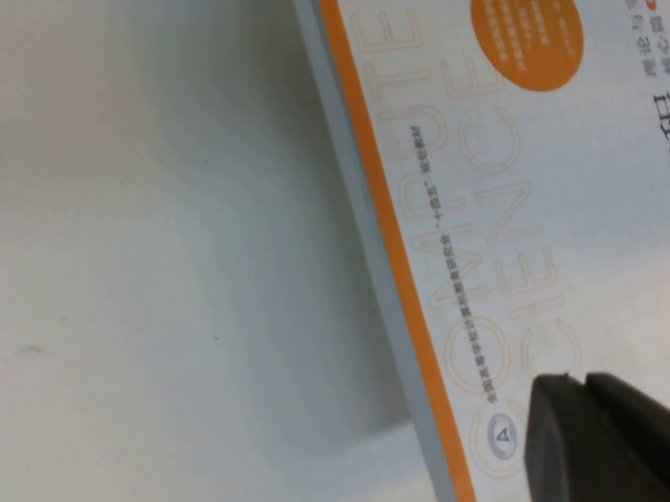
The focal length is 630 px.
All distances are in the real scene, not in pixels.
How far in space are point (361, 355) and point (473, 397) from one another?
0.060 m

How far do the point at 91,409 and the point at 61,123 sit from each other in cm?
10.0

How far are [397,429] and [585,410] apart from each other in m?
0.160

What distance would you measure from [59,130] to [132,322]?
0.073 m

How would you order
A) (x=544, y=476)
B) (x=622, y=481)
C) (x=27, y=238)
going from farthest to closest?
1. (x=27, y=238)
2. (x=544, y=476)
3. (x=622, y=481)

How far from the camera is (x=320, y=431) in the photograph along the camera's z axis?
23.8 centimetres

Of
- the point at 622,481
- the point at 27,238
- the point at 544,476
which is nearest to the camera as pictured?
the point at 622,481

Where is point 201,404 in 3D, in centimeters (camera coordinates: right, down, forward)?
(-4.6, 5.1, 22.4)

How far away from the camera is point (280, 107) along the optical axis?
25.9 centimetres

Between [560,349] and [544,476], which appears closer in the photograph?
[544,476]

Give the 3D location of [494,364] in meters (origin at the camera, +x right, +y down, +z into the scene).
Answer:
(0.053, 0.034, 0.206)

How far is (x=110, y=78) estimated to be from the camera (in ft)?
0.770

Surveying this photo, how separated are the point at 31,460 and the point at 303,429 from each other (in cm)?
9.1

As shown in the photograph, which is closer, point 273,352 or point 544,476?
point 544,476

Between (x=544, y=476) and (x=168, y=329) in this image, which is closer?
(x=544, y=476)

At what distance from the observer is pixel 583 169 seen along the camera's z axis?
9.31 inches

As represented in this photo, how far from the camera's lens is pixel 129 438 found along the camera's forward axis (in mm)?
213

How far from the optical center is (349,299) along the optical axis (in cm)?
25.3

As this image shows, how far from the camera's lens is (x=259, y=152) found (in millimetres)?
252

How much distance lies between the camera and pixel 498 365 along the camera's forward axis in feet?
0.677

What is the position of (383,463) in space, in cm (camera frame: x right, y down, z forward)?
(2.0, 7.8, 24.1)

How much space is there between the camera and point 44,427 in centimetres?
20.4
